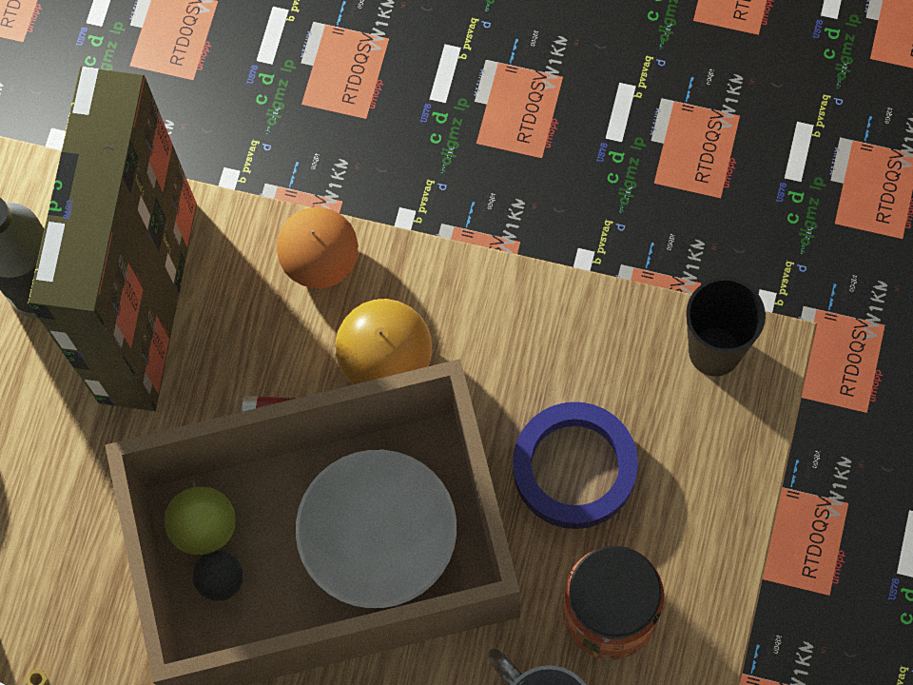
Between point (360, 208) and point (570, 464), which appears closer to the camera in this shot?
point (570, 464)

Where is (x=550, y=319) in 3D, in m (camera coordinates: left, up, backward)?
(-0.083, 0.021, -1.906)

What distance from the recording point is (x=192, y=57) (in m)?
2.729

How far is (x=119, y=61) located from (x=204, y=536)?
1098 millimetres

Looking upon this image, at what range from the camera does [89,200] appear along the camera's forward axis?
1.645m

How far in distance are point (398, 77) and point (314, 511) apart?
1003 millimetres

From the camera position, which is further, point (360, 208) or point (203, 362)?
point (360, 208)

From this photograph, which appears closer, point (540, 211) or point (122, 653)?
point (122, 653)

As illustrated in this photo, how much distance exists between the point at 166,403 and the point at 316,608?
22.8 centimetres

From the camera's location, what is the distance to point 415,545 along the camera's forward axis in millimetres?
1842

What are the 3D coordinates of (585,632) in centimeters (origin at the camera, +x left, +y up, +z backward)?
(-10.4, -23.4, -173.4)

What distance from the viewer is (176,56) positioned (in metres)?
2.730

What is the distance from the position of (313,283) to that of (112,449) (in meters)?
0.242

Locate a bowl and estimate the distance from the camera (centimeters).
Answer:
[376,528], 184.7 centimeters

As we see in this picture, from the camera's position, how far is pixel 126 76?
5.495ft

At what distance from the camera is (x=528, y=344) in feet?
6.231

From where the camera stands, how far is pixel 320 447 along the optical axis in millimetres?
1874

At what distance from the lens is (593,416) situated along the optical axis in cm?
185.3

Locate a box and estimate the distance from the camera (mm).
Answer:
(114, 241), 1652 mm
